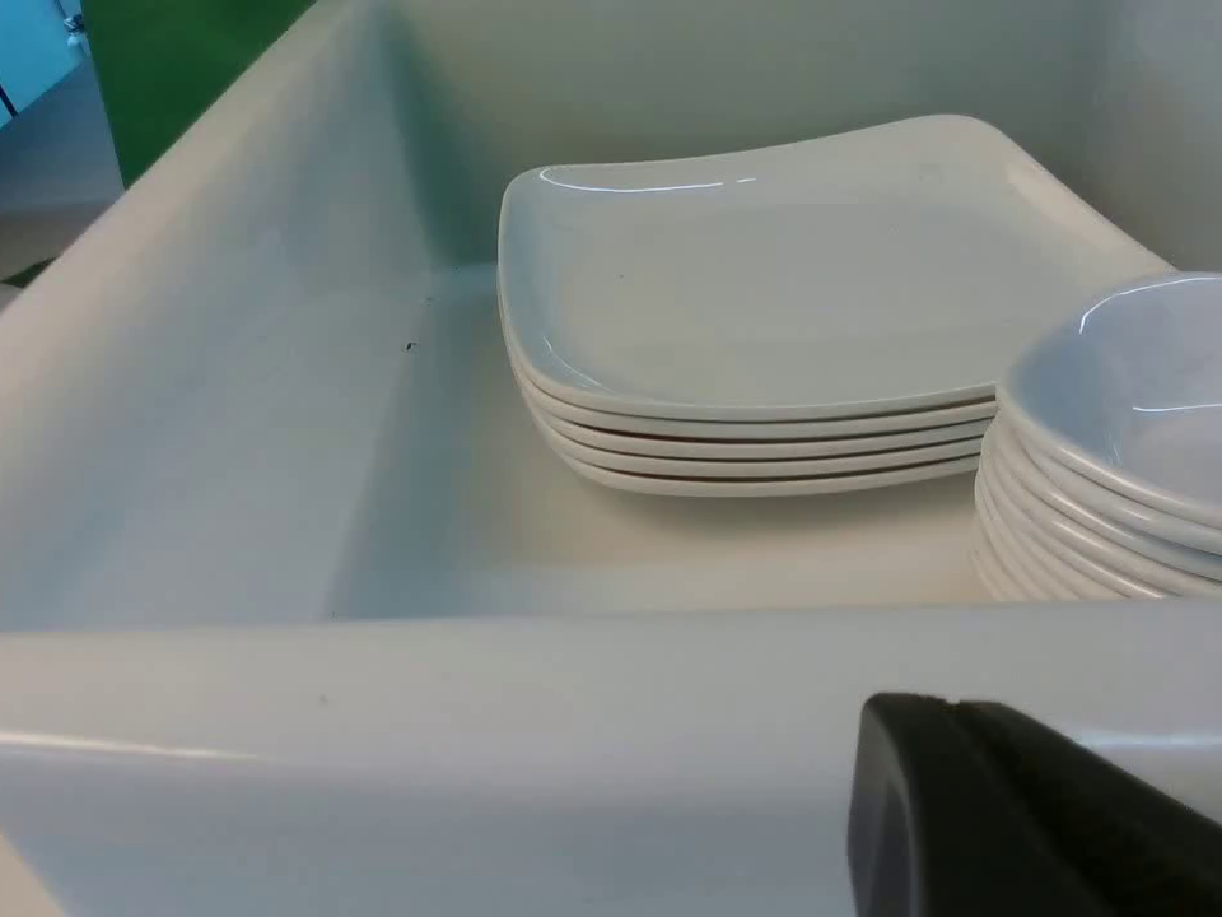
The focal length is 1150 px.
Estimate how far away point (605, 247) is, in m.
0.500
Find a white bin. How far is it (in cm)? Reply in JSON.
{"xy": [283, 571], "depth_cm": 35.6}
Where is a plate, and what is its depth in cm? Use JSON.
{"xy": [882, 479], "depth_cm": 37.3}
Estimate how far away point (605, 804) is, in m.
0.142
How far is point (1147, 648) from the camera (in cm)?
14.3
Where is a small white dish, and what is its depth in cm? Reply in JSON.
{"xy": [820, 278], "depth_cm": 46.4}
